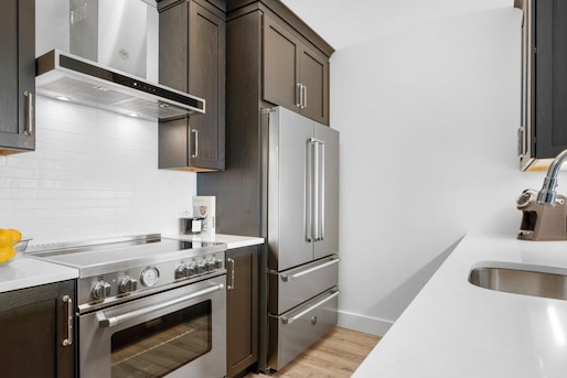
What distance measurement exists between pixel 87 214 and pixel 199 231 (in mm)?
723

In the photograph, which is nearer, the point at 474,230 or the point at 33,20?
the point at 33,20

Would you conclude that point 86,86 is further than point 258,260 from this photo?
No

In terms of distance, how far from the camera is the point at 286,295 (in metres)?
2.44

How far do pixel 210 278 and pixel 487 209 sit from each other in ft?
6.71

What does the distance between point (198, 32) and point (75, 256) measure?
62.4 inches

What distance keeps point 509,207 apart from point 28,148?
2.92 m

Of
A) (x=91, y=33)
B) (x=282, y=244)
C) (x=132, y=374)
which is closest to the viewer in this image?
(x=132, y=374)

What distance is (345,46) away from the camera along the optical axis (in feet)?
10.6

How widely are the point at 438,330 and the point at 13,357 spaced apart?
1.42 m

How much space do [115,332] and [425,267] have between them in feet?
7.38

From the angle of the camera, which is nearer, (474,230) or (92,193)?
(92,193)

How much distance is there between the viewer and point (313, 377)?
92.0 inches

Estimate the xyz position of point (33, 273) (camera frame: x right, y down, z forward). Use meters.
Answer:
(-0.92, 0.32, 1.36)

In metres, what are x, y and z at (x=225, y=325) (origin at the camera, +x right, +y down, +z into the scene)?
(-0.35, 0.83, 2.12)

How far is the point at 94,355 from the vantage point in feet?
4.88

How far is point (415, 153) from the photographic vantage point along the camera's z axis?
285 centimetres

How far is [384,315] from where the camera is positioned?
2.97m

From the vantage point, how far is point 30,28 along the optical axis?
65.9 inches

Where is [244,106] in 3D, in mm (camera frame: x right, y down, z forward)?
(-271, -586, 2535)

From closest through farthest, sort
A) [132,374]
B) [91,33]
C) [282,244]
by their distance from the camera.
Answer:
[132,374] < [91,33] < [282,244]

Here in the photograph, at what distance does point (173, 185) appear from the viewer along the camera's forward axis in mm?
2661

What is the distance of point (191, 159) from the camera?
2.35m
